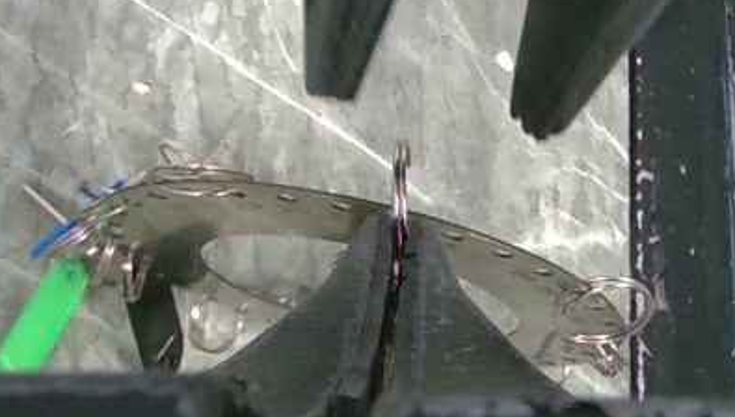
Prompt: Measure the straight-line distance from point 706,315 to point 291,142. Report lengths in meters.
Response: ~0.214 m

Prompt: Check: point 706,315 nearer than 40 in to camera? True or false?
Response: true

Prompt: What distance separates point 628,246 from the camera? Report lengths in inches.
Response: I'd estimate 14.5 in.

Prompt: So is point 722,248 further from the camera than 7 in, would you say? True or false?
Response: true

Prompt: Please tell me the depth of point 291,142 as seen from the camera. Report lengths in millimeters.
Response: It's roughly 313 mm from the lens.

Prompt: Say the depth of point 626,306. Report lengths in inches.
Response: The camera is 14.1 in from point 626,306.

